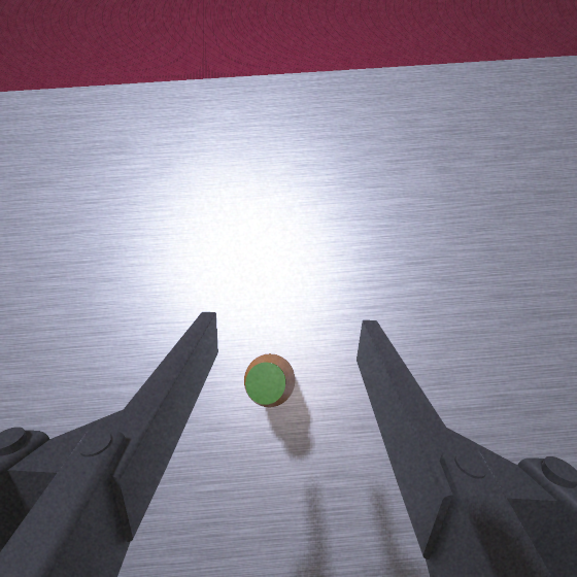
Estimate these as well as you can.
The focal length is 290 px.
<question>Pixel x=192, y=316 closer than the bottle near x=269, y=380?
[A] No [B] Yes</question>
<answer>A</answer>
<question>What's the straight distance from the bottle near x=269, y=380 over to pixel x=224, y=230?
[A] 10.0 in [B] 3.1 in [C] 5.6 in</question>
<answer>A</answer>
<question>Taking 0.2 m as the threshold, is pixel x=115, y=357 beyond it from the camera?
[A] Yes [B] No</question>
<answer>A</answer>
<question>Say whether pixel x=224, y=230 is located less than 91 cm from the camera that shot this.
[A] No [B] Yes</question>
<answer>B</answer>
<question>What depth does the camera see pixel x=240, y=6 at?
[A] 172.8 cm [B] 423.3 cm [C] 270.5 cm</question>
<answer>A</answer>
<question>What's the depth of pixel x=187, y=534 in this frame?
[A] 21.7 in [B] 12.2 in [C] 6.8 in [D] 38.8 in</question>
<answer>B</answer>
